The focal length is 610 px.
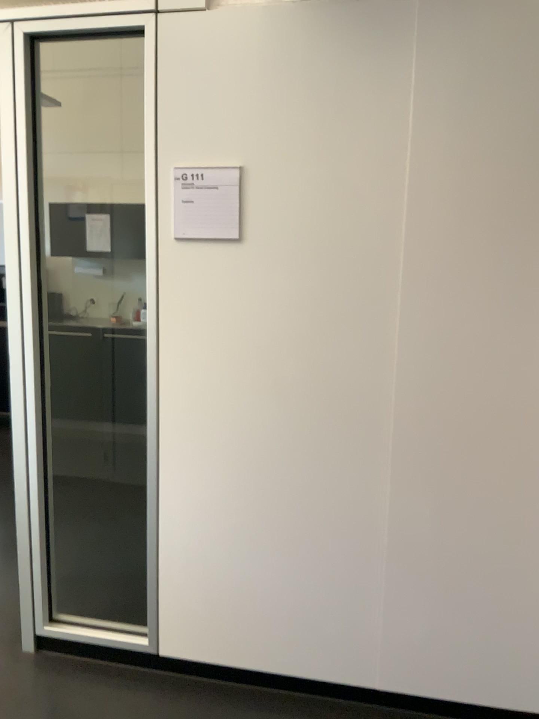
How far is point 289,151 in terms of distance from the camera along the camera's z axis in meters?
1.77

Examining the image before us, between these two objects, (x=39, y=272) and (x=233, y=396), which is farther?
(x=39, y=272)

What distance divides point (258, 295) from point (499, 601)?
46.6 inches

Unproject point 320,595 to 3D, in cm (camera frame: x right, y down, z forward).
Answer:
(16, 77, 195)

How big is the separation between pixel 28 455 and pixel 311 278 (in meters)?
1.16

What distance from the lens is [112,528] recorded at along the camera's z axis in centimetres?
324

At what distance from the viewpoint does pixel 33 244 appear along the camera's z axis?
2010 mm

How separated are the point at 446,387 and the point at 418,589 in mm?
644

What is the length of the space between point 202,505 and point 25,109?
139 centimetres

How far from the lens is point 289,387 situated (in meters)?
1.87

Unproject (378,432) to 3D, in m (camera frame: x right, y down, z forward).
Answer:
(0.33, 0.23, 1.84)

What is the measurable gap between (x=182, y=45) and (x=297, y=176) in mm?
514

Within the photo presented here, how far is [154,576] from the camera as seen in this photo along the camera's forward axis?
2.05 meters

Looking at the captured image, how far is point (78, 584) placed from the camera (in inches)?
106

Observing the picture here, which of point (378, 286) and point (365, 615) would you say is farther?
point (365, 615)

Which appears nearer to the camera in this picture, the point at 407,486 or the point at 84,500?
the point at 407,486

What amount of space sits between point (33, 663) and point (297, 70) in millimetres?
2154

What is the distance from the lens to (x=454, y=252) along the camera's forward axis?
1718 mm

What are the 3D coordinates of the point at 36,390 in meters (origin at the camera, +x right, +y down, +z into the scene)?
(-0.81, 0.11, 2.08)

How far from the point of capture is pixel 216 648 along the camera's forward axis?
2.06 metres

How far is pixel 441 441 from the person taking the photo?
5.91 ft

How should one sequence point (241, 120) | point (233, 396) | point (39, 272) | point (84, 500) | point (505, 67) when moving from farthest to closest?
point (84, 500) → point (39, 272) → point (233, 396) → point (241, 120) → point (505, 67)

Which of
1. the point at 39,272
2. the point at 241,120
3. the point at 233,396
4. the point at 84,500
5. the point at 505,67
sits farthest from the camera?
the point at 84,500
